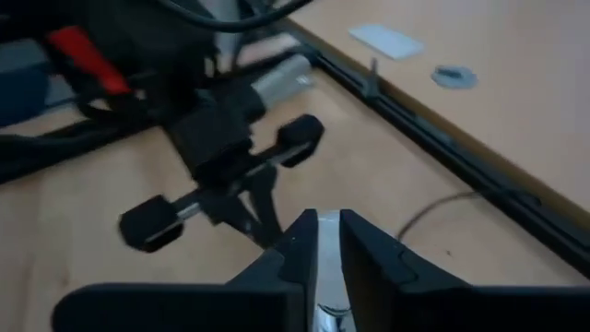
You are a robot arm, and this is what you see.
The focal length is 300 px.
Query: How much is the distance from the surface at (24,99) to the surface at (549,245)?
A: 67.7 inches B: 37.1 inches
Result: A
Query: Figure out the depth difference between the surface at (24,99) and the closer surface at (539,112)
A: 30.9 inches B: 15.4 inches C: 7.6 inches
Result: A
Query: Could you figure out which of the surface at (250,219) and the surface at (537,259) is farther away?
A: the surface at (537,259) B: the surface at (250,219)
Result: A
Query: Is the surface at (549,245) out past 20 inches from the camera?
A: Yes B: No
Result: B
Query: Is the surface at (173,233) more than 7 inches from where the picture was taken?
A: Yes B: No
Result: A
